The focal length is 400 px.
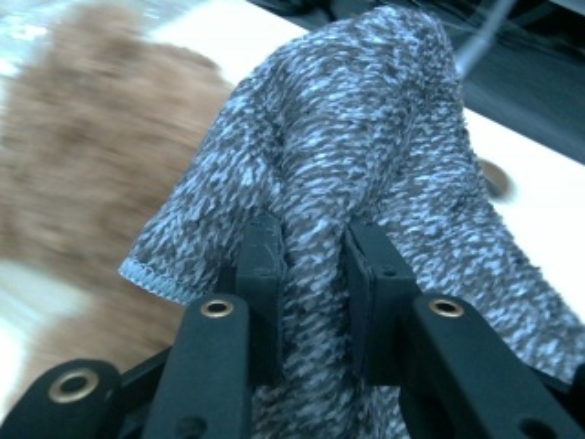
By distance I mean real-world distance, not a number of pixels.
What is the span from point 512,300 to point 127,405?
4.07 inches

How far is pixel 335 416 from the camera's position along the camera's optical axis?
0.088 m

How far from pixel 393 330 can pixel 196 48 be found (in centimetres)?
37.5

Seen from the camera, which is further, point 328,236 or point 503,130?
point 503,130

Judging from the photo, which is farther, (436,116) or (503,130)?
(503,130)

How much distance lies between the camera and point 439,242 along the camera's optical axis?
0.124 meters

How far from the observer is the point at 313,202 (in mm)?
99

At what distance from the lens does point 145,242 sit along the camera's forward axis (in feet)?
0.350

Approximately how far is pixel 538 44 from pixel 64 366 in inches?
90.60

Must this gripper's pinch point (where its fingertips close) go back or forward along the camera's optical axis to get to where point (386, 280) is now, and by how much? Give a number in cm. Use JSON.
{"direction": "back", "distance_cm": 3.6}

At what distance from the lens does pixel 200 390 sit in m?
0.052

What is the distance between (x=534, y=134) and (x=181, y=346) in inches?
67.33

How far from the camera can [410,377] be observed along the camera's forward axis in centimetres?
7.4

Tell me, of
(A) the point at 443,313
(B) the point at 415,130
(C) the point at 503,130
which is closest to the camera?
(A) the point at 443,313

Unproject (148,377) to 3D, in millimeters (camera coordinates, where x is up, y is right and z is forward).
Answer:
(-27, -25, 67)

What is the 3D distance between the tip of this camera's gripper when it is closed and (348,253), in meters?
0.024

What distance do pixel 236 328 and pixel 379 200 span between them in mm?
69

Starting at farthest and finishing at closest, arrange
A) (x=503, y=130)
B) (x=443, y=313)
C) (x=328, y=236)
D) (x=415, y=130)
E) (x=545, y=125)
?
(x=545, y=125), (x=503, y=130), (x=415, y=130), (x=328, y=236), (x=443, y=313)

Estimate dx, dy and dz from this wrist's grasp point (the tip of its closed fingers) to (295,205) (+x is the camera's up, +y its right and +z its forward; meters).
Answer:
(0.010, -0.003, -0.012)

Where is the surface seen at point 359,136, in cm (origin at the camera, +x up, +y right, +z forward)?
(2.3, 1.8, 11.0)

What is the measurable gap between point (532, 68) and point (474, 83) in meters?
0.360

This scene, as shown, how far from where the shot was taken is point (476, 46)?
1.681m

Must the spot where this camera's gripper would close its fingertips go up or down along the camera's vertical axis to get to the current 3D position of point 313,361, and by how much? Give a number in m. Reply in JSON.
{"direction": "down", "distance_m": 0.025}

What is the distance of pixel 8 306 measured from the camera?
216 mm

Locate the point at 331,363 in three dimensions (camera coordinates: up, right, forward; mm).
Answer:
(-32, 9, 89)

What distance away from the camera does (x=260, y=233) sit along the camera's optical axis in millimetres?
92

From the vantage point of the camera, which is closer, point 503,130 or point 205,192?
point 205,192
